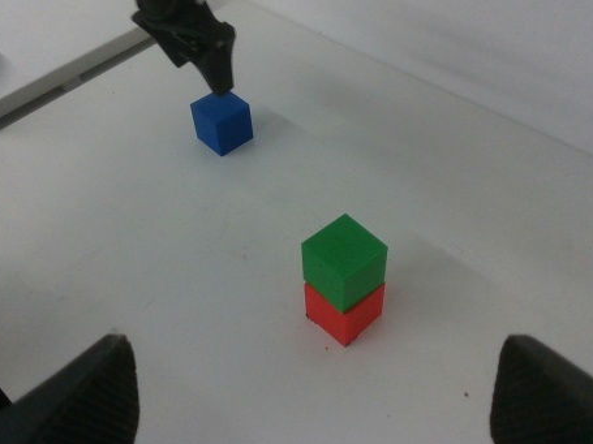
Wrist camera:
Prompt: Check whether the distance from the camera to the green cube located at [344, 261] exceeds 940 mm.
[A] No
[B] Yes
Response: A

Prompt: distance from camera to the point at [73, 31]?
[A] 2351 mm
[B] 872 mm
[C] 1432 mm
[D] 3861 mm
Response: B

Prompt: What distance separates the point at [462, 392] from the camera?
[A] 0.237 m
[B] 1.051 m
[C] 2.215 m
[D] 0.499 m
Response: D

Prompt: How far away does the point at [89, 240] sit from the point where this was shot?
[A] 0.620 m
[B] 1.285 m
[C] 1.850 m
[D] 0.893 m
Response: A

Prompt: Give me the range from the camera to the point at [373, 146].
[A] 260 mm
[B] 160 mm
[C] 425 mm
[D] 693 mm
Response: D

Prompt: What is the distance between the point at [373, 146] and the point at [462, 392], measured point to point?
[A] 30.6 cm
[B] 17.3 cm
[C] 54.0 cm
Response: A

